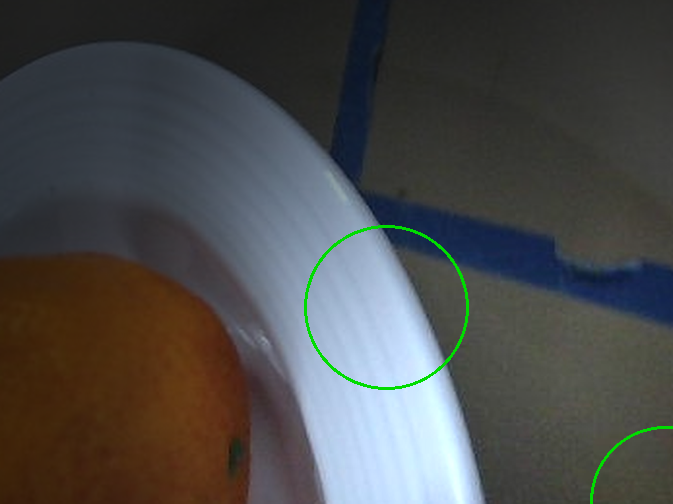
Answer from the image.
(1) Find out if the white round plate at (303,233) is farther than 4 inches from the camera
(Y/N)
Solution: Y
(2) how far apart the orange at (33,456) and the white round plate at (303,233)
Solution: Best guess: 2.3 inches.
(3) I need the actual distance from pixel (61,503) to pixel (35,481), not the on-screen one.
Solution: That's roughly 0.2 inches.
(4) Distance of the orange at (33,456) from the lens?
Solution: Its depth is about 5.8 inches.
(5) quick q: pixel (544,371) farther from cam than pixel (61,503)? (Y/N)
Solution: Y
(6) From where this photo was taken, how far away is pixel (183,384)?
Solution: The camera is 6.3 inches from pixel (183,384).
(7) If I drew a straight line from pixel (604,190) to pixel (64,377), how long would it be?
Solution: The distance is about 4.0 inches.
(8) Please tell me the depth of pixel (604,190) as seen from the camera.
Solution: Depth: 6.6 inches.
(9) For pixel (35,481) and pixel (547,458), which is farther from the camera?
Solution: Pixel (547,458) is the more distant one.
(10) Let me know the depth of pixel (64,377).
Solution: 6.0 inches, roughly.
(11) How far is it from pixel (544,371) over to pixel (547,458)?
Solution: About 0.6 inches.
